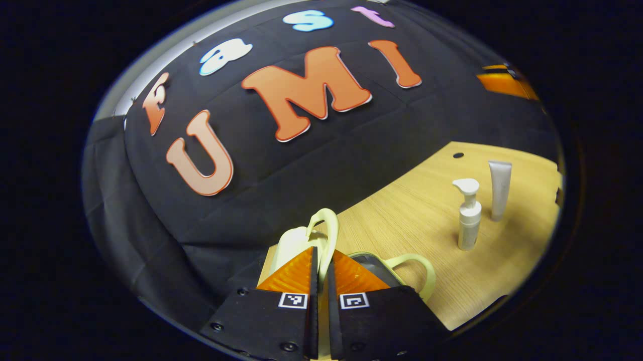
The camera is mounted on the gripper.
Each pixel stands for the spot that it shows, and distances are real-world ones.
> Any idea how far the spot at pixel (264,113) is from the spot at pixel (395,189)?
65.0 cm
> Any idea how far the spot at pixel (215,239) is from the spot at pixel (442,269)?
99.3 cm
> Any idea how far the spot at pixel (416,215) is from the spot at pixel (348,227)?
27.0 cm
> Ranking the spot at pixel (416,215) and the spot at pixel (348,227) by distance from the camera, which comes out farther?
the spot at pixel (348,227)
